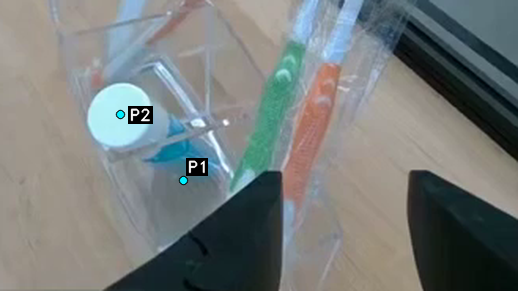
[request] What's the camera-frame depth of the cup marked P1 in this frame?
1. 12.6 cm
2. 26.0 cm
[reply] 2
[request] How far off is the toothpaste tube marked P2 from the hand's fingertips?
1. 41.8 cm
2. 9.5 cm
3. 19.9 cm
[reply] 2
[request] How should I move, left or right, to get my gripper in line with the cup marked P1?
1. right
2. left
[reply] 2
